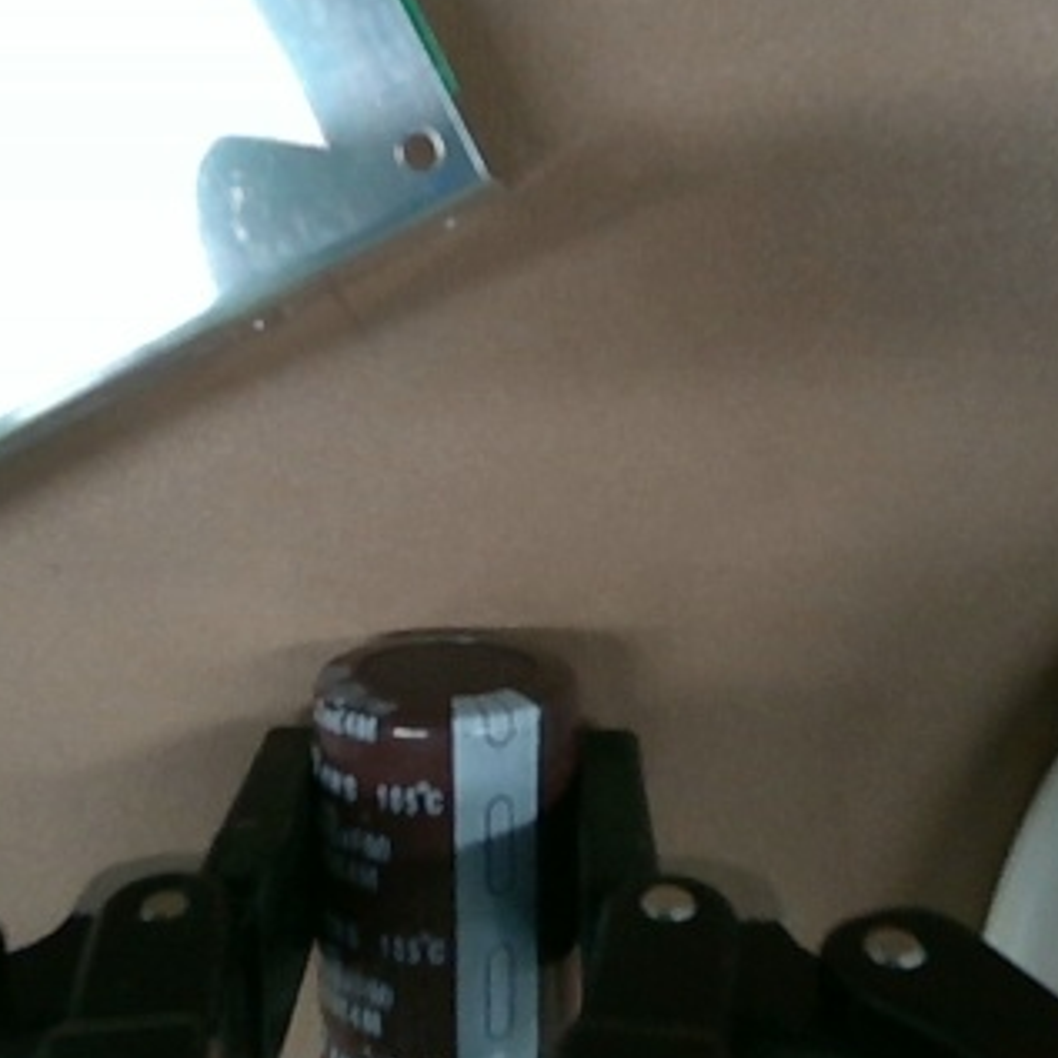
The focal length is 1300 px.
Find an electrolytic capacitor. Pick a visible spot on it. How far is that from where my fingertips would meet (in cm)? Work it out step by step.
Where the fingertips would meet: pixel (446, 850), depth ≈ 16.4 cm
Electrolytic capacitor: pixel (432, 862), depth ≈ 13.8 cm
Ahead = object depth - fingertip depth = 13.8 - 16.4 = -2.6 cm
Right of the fingertips ≈ 0.0 cm
Down from the fingertips ≈ -0.9 cm
Straight-line distance = sqrt(ahead^2 + right^2 + down^2) = sqrt((-2.6)^2 + 0.0^2 + (-0.9)^2) = 2.8 cm
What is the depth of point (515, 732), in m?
0.139
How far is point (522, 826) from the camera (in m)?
0.140
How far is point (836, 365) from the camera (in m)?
0.158
